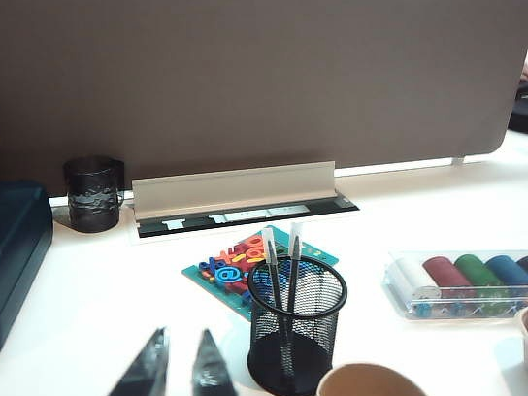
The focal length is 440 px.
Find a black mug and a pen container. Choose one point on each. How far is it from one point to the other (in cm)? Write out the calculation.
Black mug: pixel (93, 192), depth ≈ 65.4 cm
Pen container: pixel (294, 325), depth ≈ 37.1 cm
Offset across the image ≈ 27.2 cm
Depth offset = 65.4 − 37.1 = 28.3 cm
Distance = √(offset across the image² + depth offset²) = √(27.2² + 28.3²) = 39.3 cm
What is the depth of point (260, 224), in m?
0.70
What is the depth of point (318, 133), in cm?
81.5
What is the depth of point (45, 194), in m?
0.61
